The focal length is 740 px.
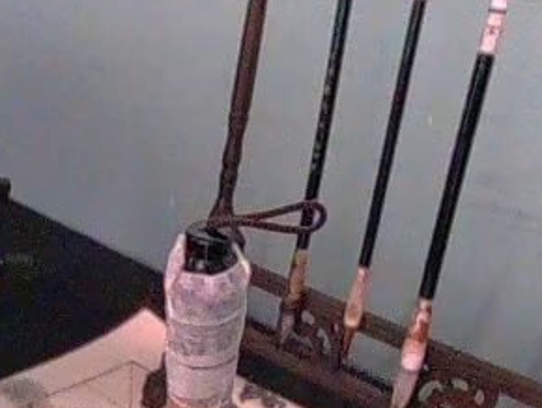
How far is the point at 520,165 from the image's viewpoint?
1.707 feet

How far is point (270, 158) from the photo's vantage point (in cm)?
64.0

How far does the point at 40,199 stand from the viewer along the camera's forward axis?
0.851 m

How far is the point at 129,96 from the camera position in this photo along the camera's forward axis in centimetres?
73.1

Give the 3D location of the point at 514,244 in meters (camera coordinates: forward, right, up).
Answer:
(0.531, 0.164, -0.028)

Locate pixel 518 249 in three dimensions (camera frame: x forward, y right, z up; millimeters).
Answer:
(530, 166, -32)

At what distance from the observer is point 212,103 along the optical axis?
0.668 m

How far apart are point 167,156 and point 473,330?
0.321m

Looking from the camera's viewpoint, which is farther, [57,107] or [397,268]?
[57,107]

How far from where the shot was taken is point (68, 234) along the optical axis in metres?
0.794

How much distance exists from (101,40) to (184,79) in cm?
12.0

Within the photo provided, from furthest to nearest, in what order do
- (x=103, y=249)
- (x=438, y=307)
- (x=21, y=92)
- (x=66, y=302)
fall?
(x=21, y=92) → (x=103, y=249) → (x=66, y=302) → (x=438, y=307)

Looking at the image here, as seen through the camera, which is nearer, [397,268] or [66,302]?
[397,268]

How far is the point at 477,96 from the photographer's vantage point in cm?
39.4

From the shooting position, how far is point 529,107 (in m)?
0.510

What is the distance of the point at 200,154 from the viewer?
687mm

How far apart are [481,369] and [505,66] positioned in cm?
20.5

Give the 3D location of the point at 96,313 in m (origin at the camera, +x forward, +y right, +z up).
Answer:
(0.634, -0.154, -0.097)

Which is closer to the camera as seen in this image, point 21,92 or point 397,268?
point 397,268

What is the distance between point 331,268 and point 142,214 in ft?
0.732

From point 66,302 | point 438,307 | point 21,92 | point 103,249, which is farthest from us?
point 21,92

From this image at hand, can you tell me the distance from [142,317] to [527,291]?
0.301 meters

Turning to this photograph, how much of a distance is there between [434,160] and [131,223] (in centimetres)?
33.7
